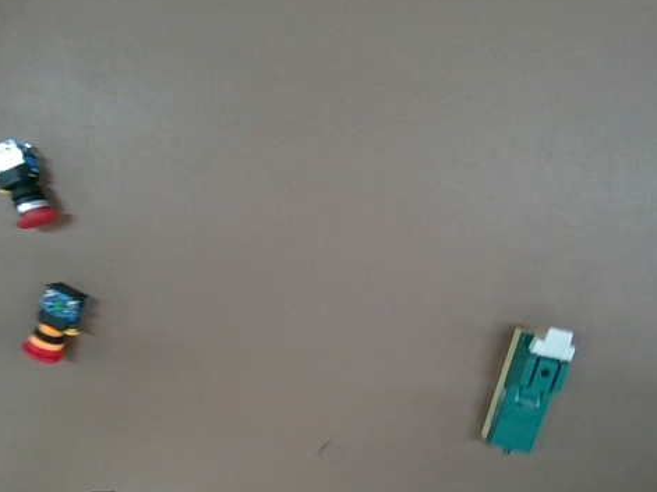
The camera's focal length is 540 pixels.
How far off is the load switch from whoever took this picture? 51.4 centimeters.
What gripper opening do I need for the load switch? 5.3 centimeters.
